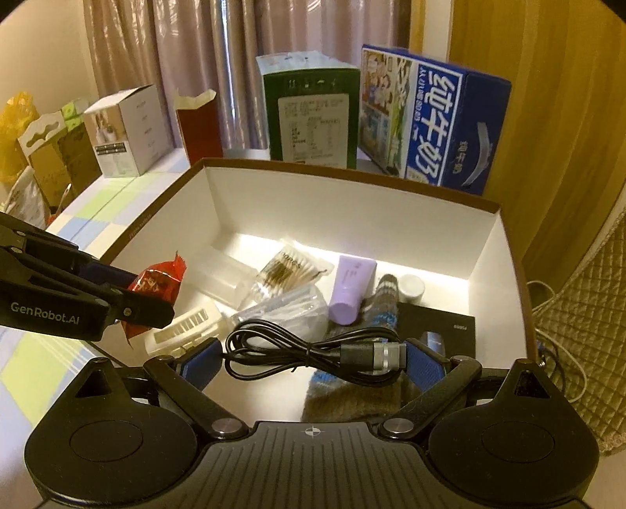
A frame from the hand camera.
Prompt: How far does the spot at pixel (x=496, y=170) lie from the point of view of this shot?
Response: 18.2 inches

Prompt: At what distance from the camera does the spot at pixel (x=358, y=238) appear?
Response: 13.1 inches

Prompt: What's the depth to the spot at pixel (x=451, y=65)?
Response: 9.9 inches

Prompt: How far does the spot at pixel (x=317, y=100) lie from the point of view of this shot?
Response: 13.0 inches

Prompt: Please report the distance between the lens and the spot at pixel (x=318, y=270).
Response: 13.3 inches

